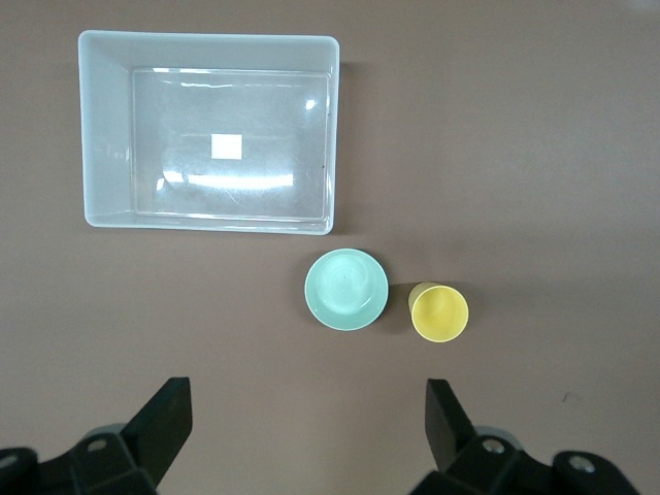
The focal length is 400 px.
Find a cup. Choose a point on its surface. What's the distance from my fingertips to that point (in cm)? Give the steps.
Where the fingertips would meet: at (308, 403), depth: about 16.4 cm
Cup: at (438, 308), depth: about 59.3 cm
Forward = object depth - fingertip depth = 59.3 - 16.4 = 42.9 cm
Right of the fingertips: about 16.7 cm
Down from the fingertips: about 2.2 cm
Total distance = sqrt(forward^2 + right^2 + down^2) = sqrt(42.9^2 + 16.7^2 + 2.2^2) = 46.1 cm
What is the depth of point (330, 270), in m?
0.612
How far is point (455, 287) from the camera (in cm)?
61.2
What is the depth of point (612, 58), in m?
0.573
